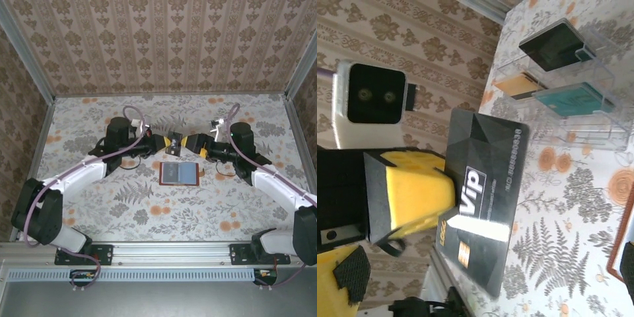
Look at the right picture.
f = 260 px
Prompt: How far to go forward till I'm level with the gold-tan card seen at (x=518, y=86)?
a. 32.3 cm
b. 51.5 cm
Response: a

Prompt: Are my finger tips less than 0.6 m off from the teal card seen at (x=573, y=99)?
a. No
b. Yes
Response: b

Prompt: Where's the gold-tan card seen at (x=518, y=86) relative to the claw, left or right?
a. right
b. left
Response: a

